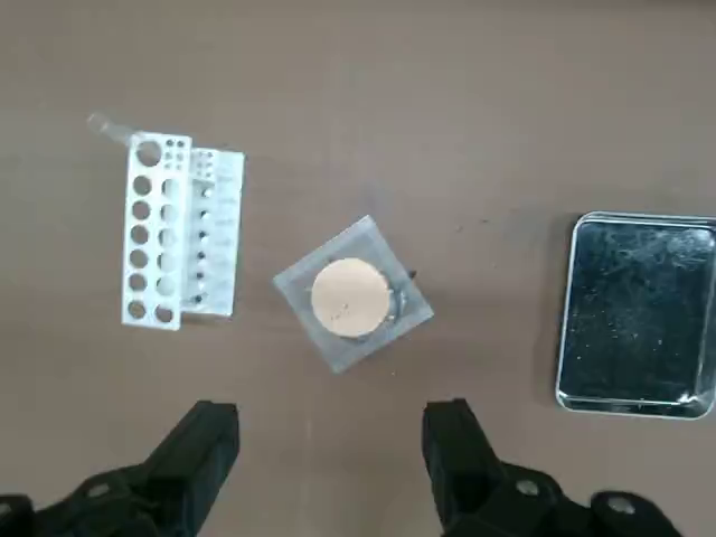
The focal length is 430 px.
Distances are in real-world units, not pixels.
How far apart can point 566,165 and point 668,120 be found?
0.438ft

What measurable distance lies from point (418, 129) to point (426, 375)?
327 millimetres

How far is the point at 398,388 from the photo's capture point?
597 millimetres

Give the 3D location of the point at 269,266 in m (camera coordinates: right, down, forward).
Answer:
(-0.125, -0.009, 0.586)

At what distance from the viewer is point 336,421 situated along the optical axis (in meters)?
0.608

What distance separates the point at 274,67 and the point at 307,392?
43.6 cm

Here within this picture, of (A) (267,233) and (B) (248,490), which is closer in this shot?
(A) (267,233)

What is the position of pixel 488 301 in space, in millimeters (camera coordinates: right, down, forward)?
(169, 38, 576)

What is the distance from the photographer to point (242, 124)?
0.566 meters

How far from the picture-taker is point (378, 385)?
59.8cm

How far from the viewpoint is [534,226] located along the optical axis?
1.840 feet

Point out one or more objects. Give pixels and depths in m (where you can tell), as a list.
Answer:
- mesh (351, 297)
- rack (179, 232): 0.490 m
- tray (638, 312): 0.566 m

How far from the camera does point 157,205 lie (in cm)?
48.6

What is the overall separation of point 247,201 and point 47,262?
0.302 metres

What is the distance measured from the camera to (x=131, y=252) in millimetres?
496

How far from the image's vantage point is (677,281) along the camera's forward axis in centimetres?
55.8

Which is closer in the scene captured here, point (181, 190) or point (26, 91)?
point (181, 190)

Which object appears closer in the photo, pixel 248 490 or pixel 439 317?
pixel 439 317
